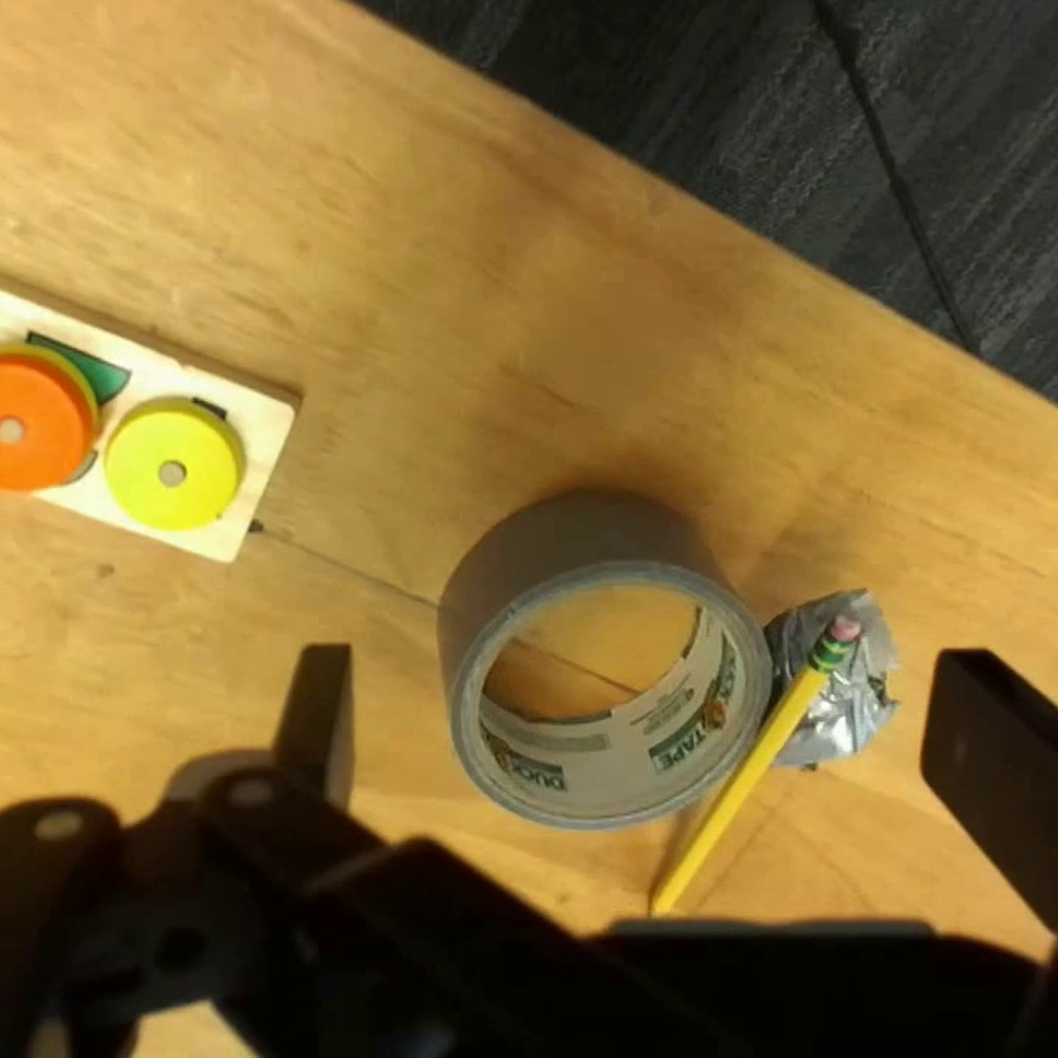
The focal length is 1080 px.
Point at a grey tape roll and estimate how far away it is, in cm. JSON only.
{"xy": [595, 773], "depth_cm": 34.1}
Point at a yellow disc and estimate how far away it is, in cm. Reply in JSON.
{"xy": [172, 457], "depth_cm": 29.3}
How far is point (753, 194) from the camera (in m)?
1.19
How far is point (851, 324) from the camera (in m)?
0.32
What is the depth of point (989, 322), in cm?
127.3
